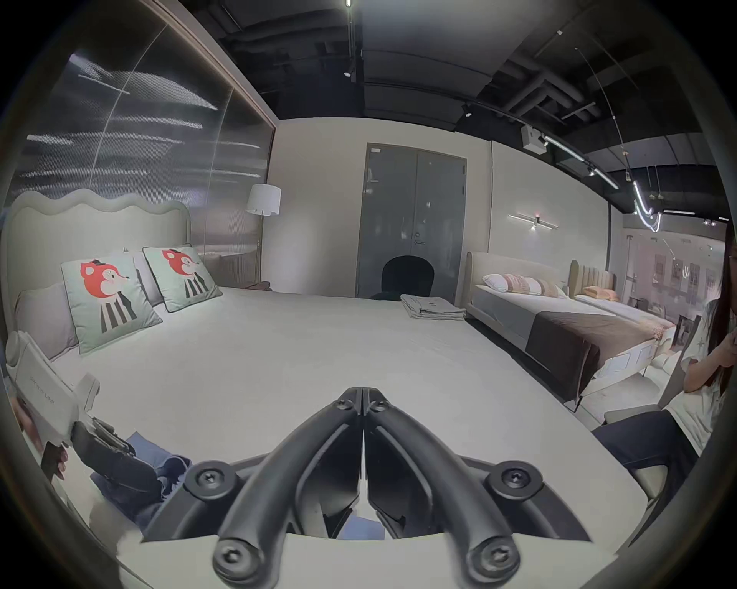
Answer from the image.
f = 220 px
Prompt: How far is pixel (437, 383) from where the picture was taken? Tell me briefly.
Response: In camera coordinates, pixel (437, 383) has a depth of 52.2 cm.

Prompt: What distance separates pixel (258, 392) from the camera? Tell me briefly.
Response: By my estimate, pixel (258, 392) is 41.5 cm from the camera.

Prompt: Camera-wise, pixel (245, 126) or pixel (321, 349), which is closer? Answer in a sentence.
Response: Looking at pixel (245, 126) and pixel (321, 349), what sits nearer the lens is pixel (321, 349).

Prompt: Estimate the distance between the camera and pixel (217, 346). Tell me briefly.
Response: By my estimate, pixel (217, 346) is 57.3 cm from the camera.

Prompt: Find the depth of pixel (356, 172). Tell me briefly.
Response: The range from the camera to pixel (356, 172) is 263.4 cm.

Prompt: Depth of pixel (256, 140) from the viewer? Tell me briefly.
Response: Pixel (256, 140) lies at roughly 209.3 cm from the camera.

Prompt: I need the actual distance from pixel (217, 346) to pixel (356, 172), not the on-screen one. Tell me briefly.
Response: The estimated distance from pixel (356, 172) to pixel (217, 346) is 276.9 cm.

